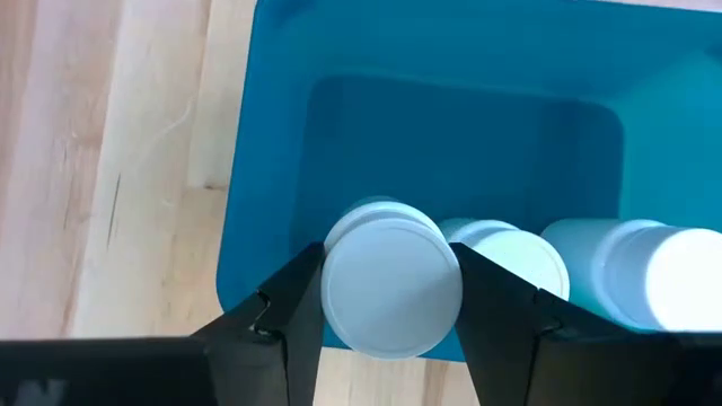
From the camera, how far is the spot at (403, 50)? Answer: 6.6 inches
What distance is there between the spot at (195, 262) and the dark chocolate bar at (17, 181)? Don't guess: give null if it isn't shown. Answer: null
